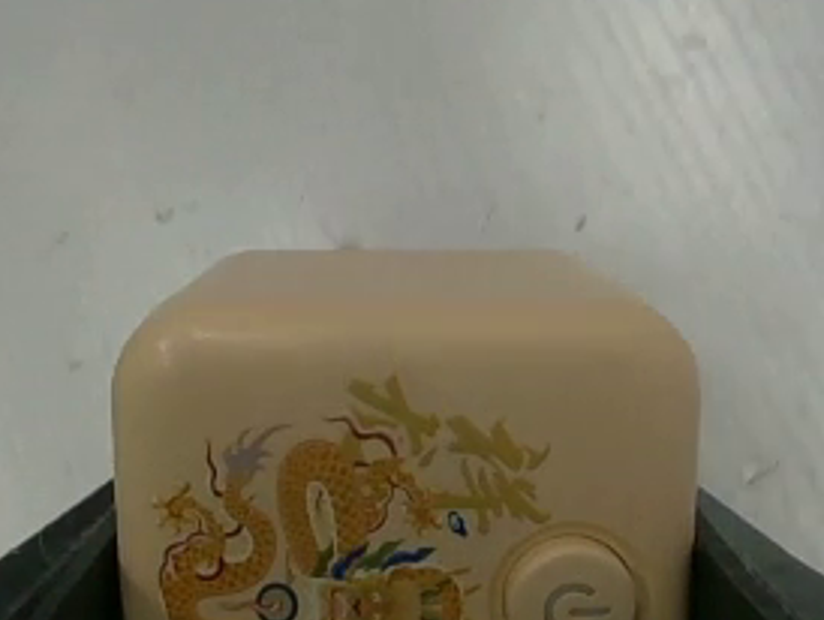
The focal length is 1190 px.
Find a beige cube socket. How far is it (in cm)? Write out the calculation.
Location: (404, 474)
Opposite edges: (121, 549), (690, 549)
Size in pixels = 690 − 121 = 569 px
True size ≈ 5.3 cm
Distance = focal length × true size ÷ size in pixels = 1190 × 5.3 ÷ 569 = 11.1 cm
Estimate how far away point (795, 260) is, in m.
0.19
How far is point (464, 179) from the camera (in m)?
0.20
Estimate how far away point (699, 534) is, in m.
0.12
